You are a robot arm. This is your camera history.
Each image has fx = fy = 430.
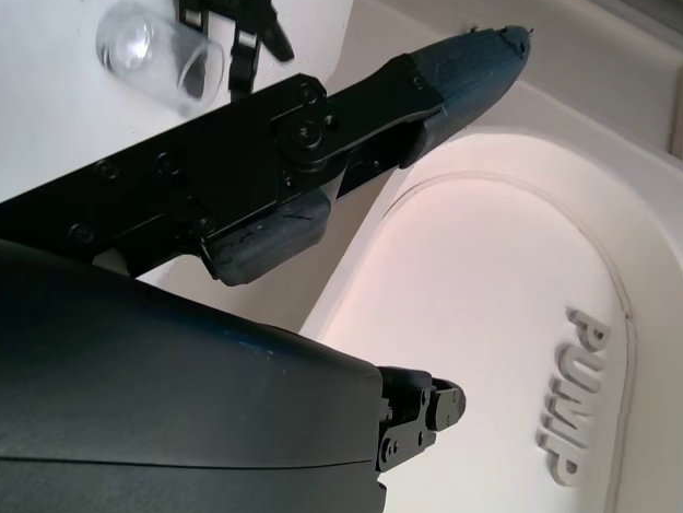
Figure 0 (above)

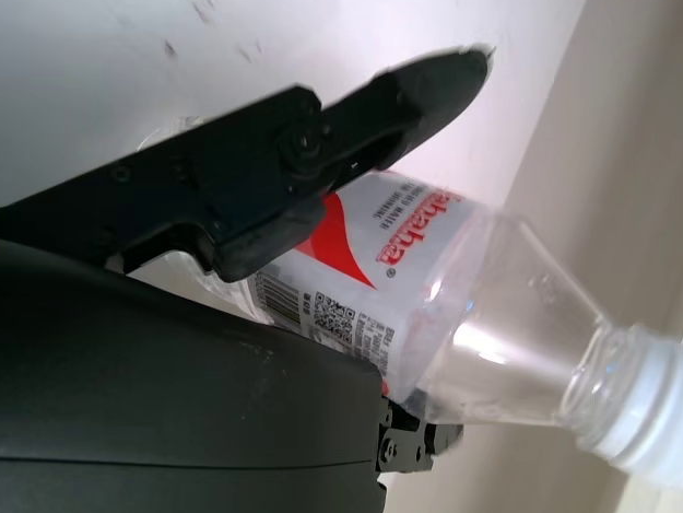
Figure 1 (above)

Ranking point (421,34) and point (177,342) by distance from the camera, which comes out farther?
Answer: Point (421,34), by depth.
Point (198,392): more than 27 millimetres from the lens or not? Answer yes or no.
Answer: yes
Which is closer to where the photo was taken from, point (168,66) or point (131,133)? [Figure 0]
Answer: Point (168,66), it seems.
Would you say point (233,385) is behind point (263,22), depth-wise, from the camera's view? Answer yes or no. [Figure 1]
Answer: no
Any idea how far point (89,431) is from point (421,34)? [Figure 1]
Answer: It comes to 297 millimetres.
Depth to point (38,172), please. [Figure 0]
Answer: Roughly 372 millimetres from the viewpoint.
